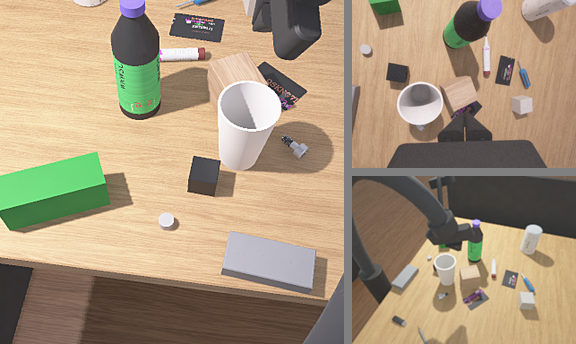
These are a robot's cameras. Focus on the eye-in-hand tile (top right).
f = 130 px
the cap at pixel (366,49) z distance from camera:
0.282 m
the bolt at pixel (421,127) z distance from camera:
0.329 m
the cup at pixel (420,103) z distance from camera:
0.327 m
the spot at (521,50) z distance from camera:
0.419 m
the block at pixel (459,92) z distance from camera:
0.298 m
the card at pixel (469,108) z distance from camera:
0.388 m
